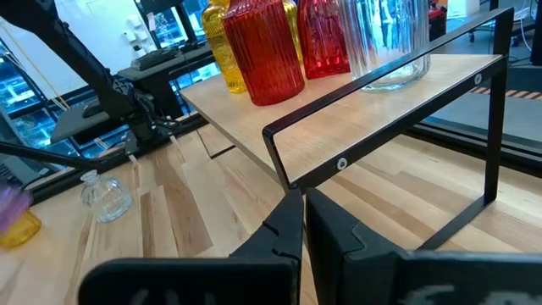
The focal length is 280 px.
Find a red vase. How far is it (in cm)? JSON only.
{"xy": [255, 21], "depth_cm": 24.5}
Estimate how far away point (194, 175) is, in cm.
51.9
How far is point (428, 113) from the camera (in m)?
0.186
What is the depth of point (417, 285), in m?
0.036
